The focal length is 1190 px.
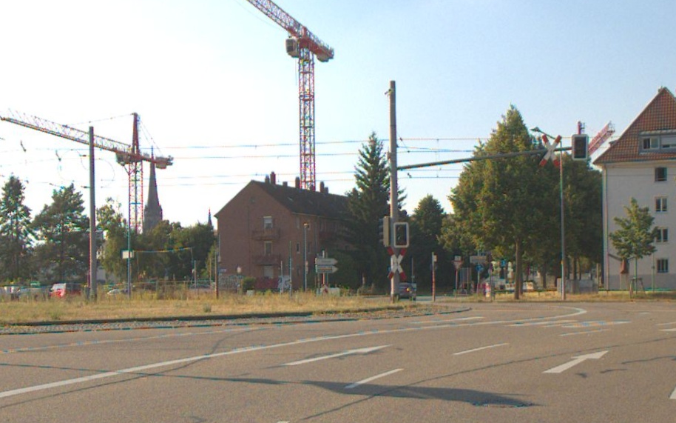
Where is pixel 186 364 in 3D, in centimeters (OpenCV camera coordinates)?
(-255, 245, 1995)

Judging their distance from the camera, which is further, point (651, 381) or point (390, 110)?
point (390, 110)

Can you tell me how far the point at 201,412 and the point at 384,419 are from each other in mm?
2121

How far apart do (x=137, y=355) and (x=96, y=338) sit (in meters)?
5.71

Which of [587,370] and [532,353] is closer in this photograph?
[587,370]

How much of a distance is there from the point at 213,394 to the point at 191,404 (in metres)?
1.28

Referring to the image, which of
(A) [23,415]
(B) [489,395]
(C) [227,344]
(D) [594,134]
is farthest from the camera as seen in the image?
(D) [594,134]

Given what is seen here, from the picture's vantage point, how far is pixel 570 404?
14121 millimetres

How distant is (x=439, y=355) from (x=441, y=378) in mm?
3862

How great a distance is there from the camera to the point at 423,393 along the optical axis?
15.4m

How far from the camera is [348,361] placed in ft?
66.1

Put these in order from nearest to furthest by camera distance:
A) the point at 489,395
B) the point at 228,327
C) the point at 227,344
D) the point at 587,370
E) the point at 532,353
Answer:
1. the point at 489,395
2. the point at 587,370
3. the point at 532,353
4. the point at 227,344
5. the point at 228,327

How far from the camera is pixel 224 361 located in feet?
66.0

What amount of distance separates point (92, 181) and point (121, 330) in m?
32.8

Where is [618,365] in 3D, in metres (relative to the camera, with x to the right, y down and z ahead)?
(4.47, 2.33, 19.14)

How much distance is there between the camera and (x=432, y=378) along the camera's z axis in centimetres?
1742

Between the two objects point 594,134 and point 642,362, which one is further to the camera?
point 594,134

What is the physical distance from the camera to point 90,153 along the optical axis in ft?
201

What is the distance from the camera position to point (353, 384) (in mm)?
16559

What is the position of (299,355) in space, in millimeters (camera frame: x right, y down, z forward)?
(-687, 2486, 21562)

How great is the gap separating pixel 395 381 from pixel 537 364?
3.59m

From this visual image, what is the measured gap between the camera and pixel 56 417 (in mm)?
12817

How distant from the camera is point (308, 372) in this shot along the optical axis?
1839 cm
